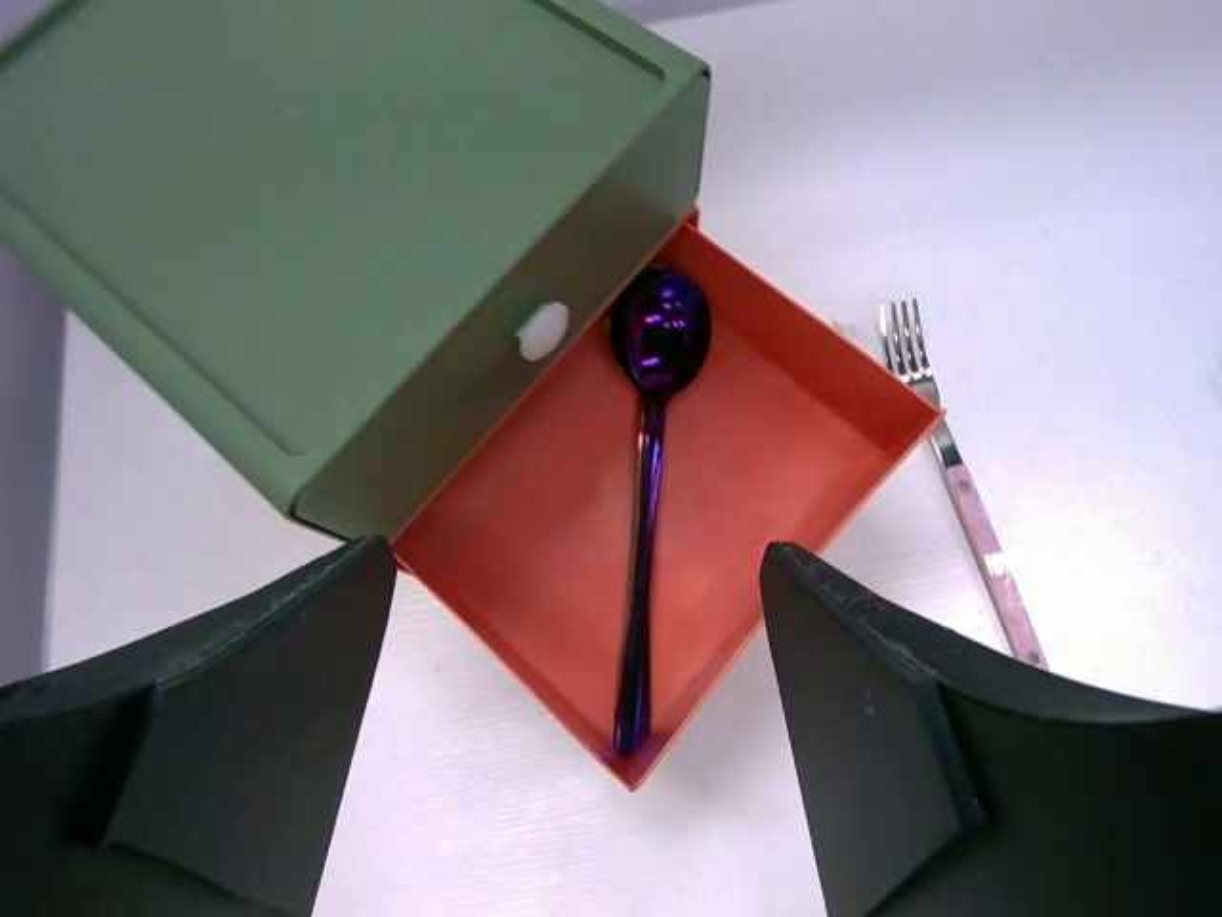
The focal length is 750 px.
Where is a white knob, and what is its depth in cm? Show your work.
Position in the image: (541, 335)
Opposite edges: (521, 353), (567, 307)
Size in the image = sqrt((567 - 521)**2 + (353 - 307)**2) = 65 px
Physical size ~ 2.2 cm
Distance = focal length * physical size / size in the image = 750 * 2.2 / 65 = 25.4 cm
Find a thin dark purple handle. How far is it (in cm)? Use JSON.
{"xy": [634, 669], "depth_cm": 31.6}
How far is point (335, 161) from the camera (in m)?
0.229
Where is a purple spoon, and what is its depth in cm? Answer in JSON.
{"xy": [659, 316], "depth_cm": 32.7}
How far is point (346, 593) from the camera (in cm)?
12.6
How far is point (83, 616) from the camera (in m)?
0.425
